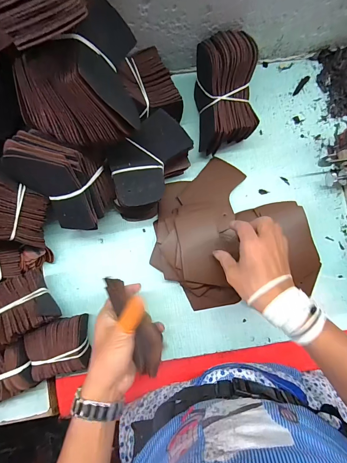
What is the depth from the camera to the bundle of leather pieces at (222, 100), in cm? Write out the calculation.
Edges: (214, 33), (216, 152)
Real size across the line of sight ≈ 18.5 cm
Size in pixels = √((216 - 214)² + (152 - 33)²) = 119 px
Focal length ≈ 270 px
Distance = focal length × real size / size in pixels = 270 × 18.5 / 119 = 42.0 cm
